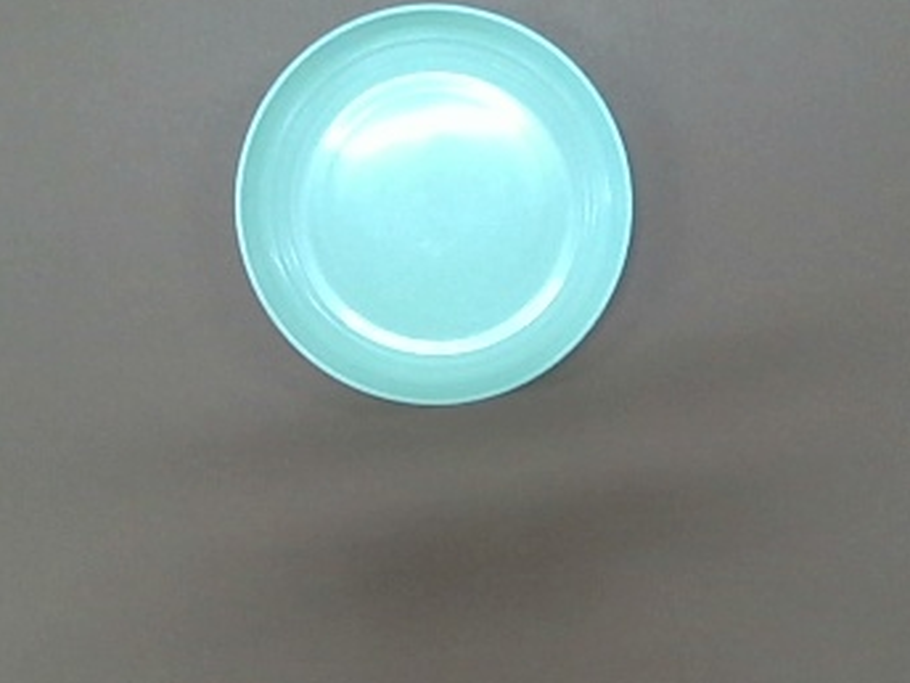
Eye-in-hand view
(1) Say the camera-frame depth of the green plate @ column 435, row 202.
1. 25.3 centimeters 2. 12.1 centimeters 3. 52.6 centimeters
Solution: 3
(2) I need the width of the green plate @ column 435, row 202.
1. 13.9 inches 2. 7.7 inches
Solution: 2
